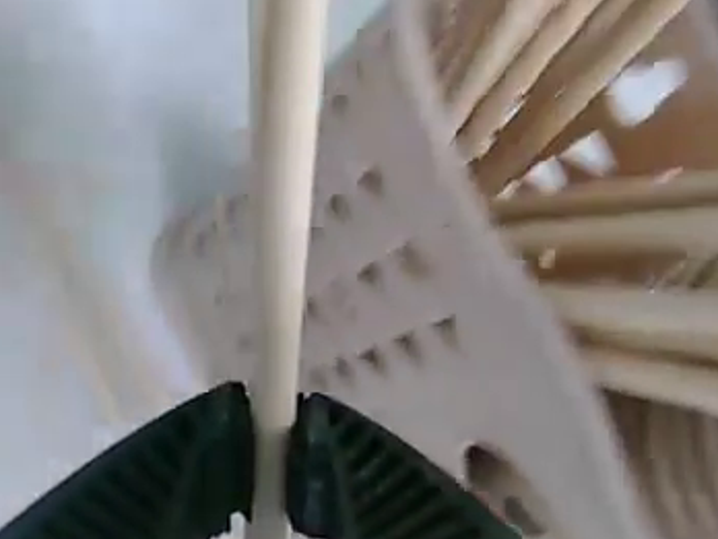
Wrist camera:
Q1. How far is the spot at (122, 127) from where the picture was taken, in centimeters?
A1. Around 28.4 centimeters

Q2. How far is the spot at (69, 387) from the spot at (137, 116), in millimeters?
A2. Around 86 millimeters

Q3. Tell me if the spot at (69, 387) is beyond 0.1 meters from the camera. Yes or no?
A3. Yes

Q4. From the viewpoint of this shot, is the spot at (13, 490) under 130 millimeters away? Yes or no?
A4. No

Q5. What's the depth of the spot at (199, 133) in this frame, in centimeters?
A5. Around 29.6 centimeters

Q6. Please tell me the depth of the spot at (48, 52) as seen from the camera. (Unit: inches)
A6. Around 10.9 inches

